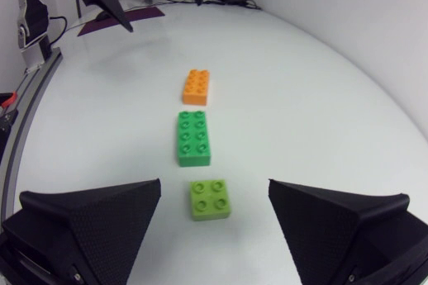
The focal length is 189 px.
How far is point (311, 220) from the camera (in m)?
0.067
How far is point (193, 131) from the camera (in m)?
0.198
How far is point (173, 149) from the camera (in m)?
0.203
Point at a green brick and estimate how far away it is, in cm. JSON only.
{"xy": [192, 138], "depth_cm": 19.2}
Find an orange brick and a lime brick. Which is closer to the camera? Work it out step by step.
Orange brick: pixel (195, 87), depth ≈ 25.1 cm
Lime brick: pixel (211, 199), depth ≈ 15.2 cm
Depths: 15.2 < 25.1
Answer: lime brick
